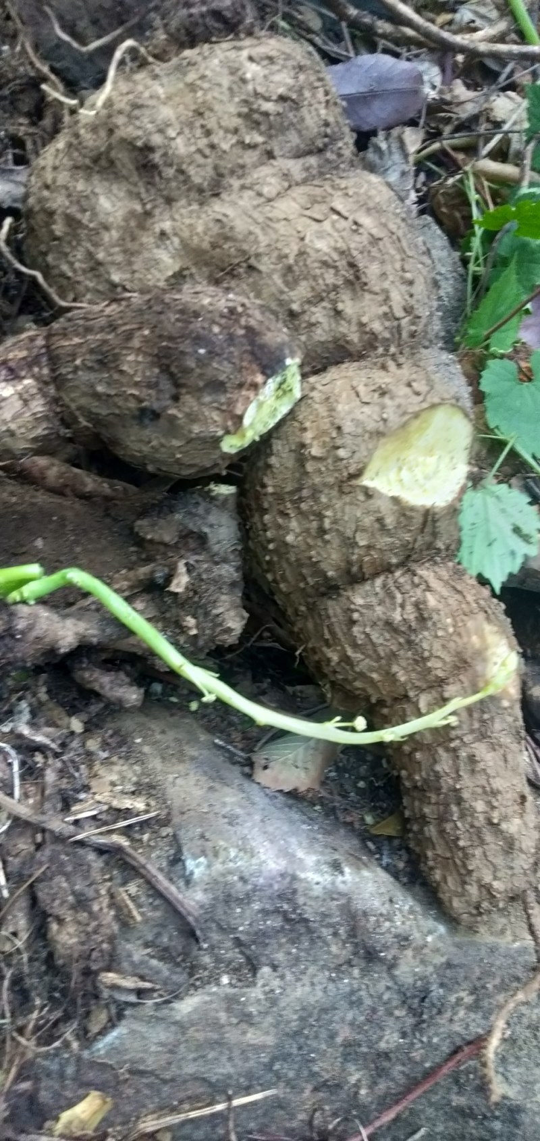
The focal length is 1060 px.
In this image, is the dark purple leaf seen at (379, 90) narrower than 0.016 metres? Write 1 for yes and 0 for no. 0
If you measured from the camera, would the dry grass blade seen at (195, 1114) or the green plant stalk seen at (475, 241) be closer? The dry grass blade is closer.
